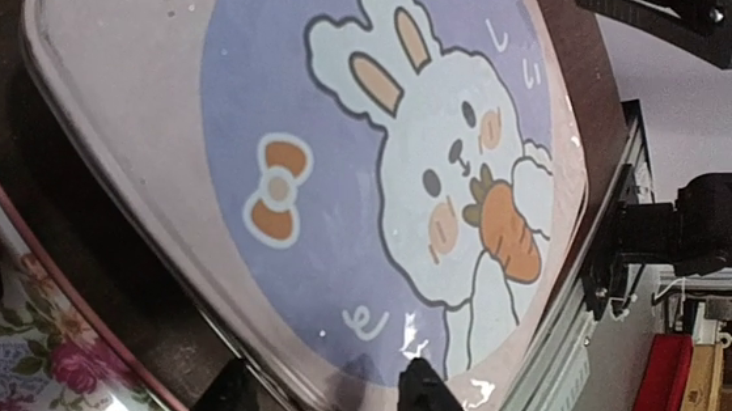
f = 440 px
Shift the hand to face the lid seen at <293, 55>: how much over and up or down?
Left by 0.9 cm and up by 6.5 cm.
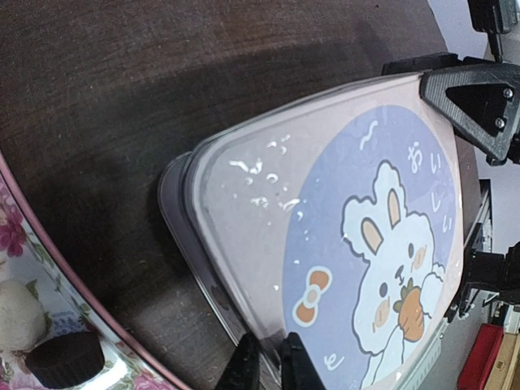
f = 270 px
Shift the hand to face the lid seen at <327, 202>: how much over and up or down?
Right by 2.2 cm and up by 4.4 cm.
